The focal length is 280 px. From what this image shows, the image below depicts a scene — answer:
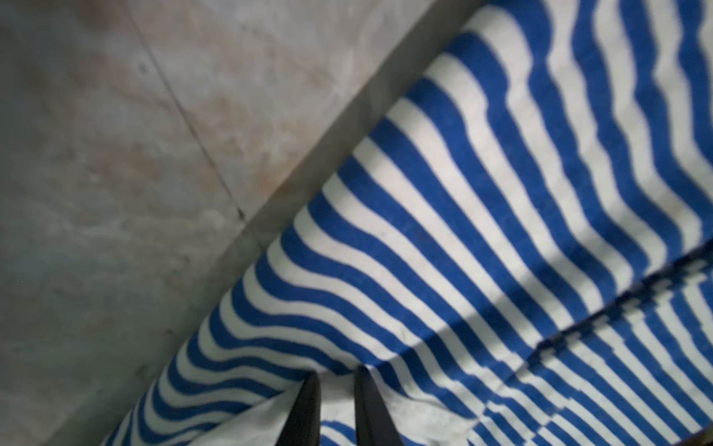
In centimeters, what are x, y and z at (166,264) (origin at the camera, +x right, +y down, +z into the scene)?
(-5.1, 1.0, 7.2)

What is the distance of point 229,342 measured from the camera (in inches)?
2.96

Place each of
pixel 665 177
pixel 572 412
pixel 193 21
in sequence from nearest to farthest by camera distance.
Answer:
pixel 193 21
pixel 665 177
pixel 572 412

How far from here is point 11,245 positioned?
0.205ft

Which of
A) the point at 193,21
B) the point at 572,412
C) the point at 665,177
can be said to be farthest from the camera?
the point at 572,412

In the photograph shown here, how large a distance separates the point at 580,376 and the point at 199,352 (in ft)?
0.42

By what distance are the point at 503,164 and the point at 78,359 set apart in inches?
5.17

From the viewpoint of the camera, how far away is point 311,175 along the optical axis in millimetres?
66

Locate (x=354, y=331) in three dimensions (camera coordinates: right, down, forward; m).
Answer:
(-0.001, 0.029, 0.080)

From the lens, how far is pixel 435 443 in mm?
106

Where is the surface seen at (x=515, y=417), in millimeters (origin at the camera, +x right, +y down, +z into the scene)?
(61, 70, 113)

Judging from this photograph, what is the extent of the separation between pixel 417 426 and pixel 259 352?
0.06 metres

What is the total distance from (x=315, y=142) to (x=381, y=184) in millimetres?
17

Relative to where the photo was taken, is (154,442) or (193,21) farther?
(154,442)

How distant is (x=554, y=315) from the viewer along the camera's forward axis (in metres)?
0.09

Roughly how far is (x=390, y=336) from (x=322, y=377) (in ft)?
0.08

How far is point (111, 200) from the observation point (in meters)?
0.06

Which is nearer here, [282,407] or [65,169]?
[65,169]

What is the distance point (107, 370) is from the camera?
0.281 feet

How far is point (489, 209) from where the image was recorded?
0.229 ft

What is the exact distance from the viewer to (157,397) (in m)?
0.08

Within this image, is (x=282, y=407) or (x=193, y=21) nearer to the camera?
(x=193, y=21)

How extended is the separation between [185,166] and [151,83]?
16mm
